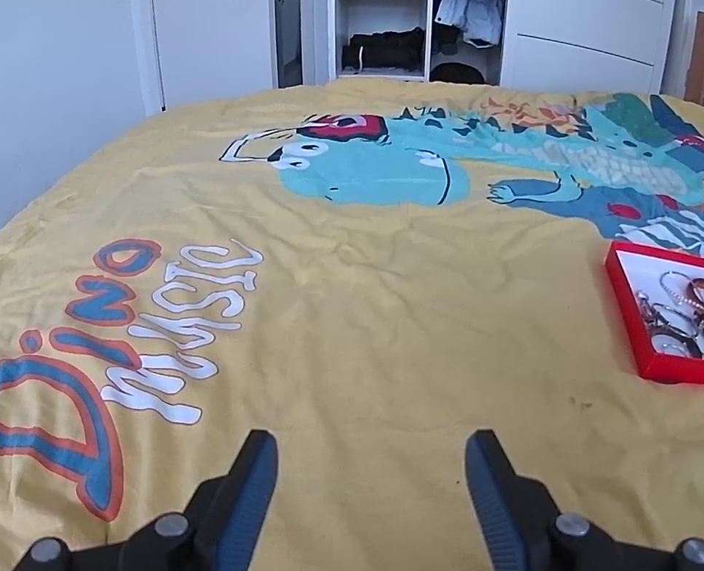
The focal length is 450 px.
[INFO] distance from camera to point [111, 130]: 198 cm
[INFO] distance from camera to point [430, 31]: 152 cm
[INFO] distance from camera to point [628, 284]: 44 cm
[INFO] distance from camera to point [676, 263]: 50 cm
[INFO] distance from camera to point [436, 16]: 149 cm
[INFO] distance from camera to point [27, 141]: 140 cm
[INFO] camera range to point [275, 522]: 27 cm
